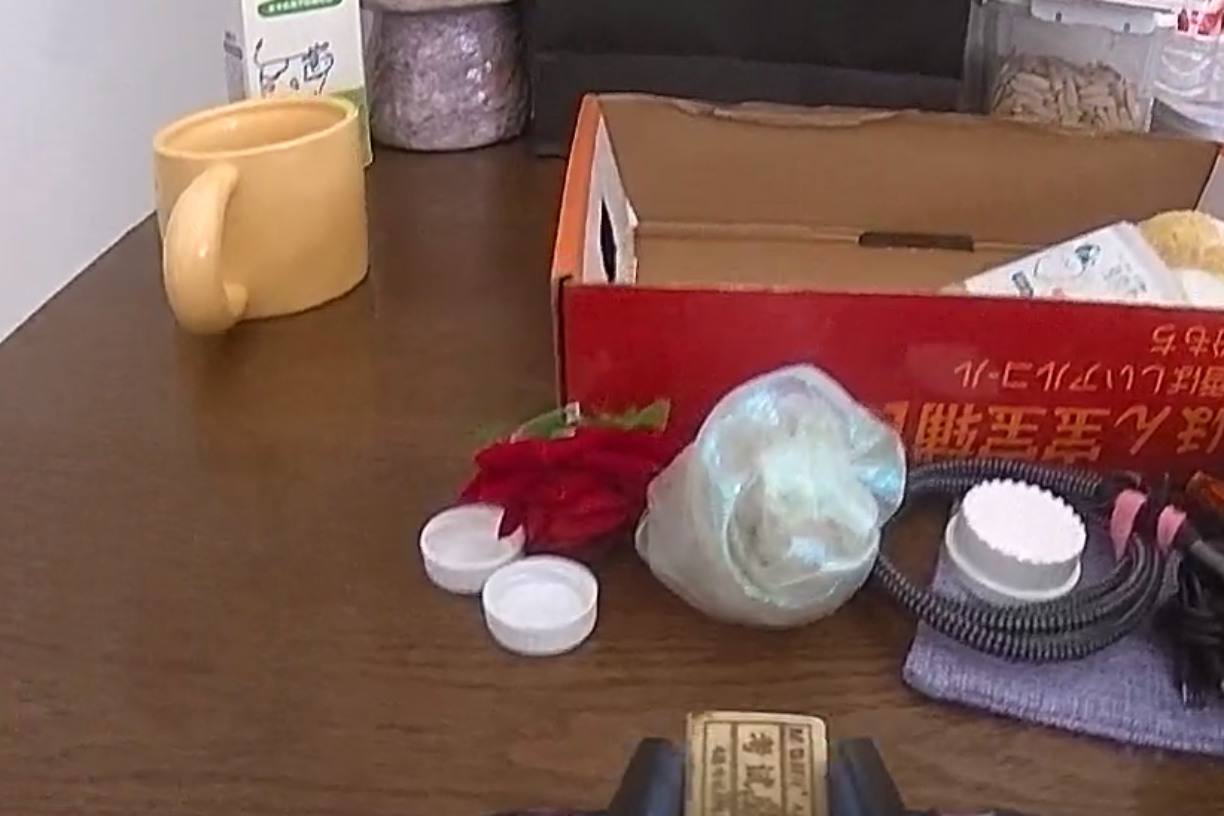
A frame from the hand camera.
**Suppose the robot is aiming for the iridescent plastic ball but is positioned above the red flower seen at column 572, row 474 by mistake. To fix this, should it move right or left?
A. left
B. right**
B. right

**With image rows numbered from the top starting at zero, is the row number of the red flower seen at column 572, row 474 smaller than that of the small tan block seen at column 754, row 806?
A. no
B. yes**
B. yes

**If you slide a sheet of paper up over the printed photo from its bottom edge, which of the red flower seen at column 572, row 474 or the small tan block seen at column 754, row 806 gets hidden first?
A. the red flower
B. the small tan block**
B. the small tan block

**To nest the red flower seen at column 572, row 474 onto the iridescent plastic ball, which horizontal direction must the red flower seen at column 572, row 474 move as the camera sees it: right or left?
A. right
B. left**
A. right

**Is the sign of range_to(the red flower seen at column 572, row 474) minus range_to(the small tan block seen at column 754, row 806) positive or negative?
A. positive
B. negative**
A. positive

